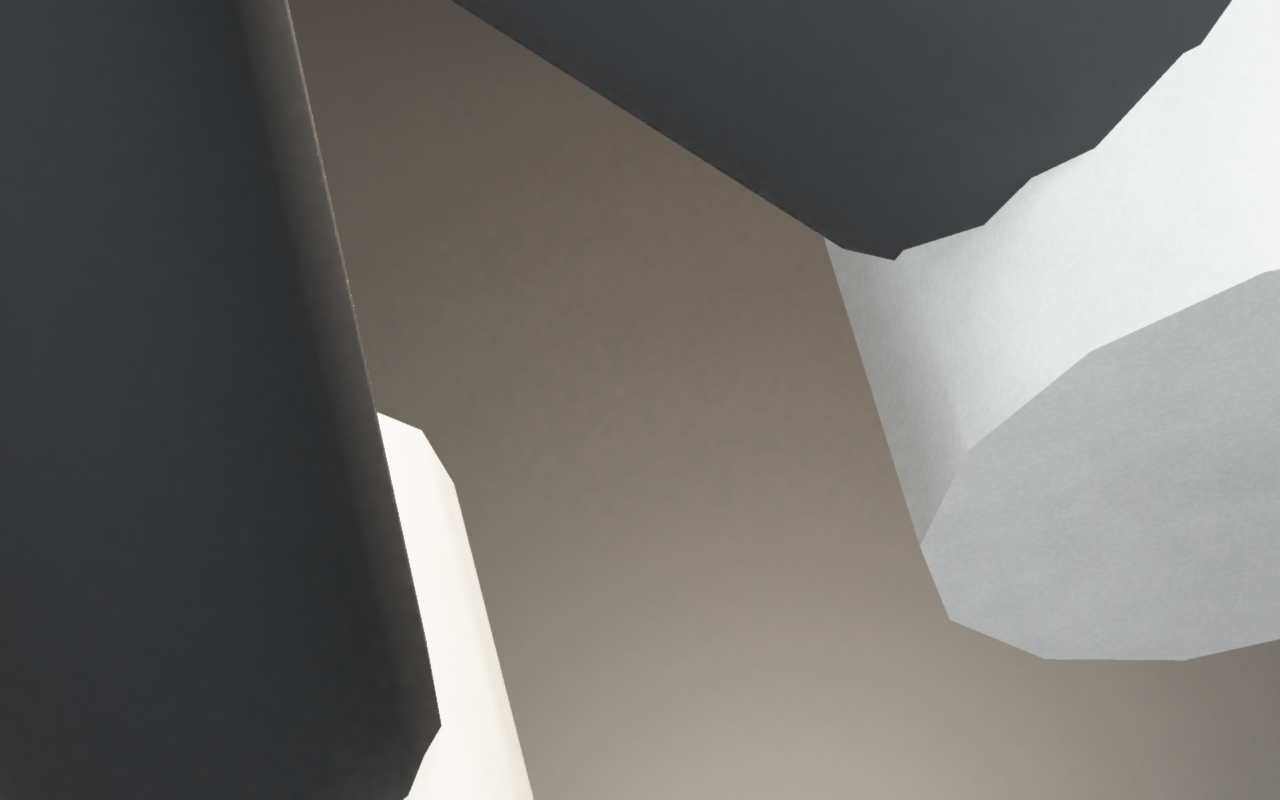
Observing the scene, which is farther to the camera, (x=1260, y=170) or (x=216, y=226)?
(x=216, y=226)

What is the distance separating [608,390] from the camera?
108.2cm

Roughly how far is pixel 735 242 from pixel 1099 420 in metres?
0.523

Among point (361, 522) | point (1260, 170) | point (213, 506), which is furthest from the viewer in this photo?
point (361, 522)

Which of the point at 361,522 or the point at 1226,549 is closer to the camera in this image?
the point at 1226,549

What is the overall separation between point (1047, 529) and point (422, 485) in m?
0.272

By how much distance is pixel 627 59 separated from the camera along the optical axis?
56.1 centimetres

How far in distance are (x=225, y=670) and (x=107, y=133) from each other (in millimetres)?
154

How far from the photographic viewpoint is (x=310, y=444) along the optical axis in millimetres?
692

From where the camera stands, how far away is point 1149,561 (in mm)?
622

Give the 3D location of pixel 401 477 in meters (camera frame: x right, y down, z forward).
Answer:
(-0.046, 0.015, 0.856)

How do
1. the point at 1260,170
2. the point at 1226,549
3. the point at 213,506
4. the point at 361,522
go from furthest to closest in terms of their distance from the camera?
1. the point at 361,522
2. the point at 213,506
3. the point at 1226,549
4. the point at 1260,170

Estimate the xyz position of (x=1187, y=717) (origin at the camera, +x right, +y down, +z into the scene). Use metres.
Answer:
(0.127, 0.074, 1.037)

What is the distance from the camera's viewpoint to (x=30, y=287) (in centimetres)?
61.4

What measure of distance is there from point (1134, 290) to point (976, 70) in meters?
0.035

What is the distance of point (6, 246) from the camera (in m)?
0.605

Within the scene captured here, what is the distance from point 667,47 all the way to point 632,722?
19.49 inches

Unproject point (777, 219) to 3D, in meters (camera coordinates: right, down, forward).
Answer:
(0.034, -0.045, 1.107)

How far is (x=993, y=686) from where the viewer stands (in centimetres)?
104.1

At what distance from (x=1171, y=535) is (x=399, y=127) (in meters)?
0.529

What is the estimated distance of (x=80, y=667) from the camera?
2.349 feet

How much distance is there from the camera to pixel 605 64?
56.3 cm

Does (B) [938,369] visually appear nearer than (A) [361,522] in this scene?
Yes
